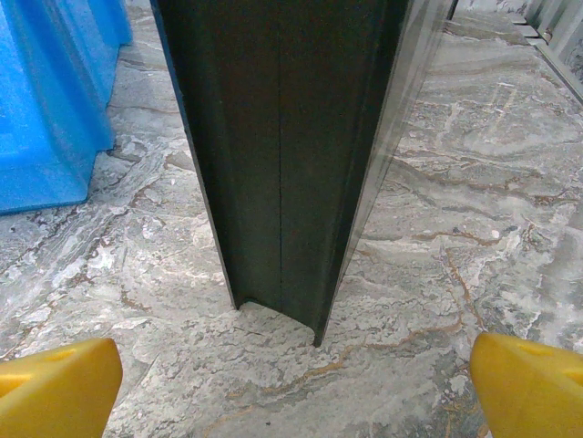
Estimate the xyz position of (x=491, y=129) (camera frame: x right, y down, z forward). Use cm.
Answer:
(13.8, -6.3, 24.5)

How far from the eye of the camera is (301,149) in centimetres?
7.7

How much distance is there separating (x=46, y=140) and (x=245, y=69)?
12.5 centimetres

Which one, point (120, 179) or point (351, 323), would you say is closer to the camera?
point (351, 323)

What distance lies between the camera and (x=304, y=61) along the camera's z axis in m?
0.062

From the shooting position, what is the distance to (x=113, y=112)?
24.9 cm

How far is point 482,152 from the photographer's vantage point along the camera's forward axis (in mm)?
230

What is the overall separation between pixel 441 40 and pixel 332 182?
31.0 cm

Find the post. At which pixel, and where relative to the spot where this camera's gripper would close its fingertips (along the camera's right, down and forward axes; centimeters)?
(282,155), offset (-0.3, -5.0, -1.2)

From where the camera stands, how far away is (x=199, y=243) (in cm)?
18.4

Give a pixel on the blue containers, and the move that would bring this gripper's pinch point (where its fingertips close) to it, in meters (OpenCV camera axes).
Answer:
(53, 100), offset (-0.108, -0.088, 0.064)

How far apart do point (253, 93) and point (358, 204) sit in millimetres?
33

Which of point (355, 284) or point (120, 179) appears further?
point (120, 179)

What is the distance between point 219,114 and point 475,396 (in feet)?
0.475

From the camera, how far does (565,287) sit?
172mm

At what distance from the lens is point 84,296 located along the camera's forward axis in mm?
165

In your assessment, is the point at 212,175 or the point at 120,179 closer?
the point at 212,175

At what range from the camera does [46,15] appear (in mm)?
149

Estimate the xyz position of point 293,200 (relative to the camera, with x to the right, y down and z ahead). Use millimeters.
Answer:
(0, -5, 92)
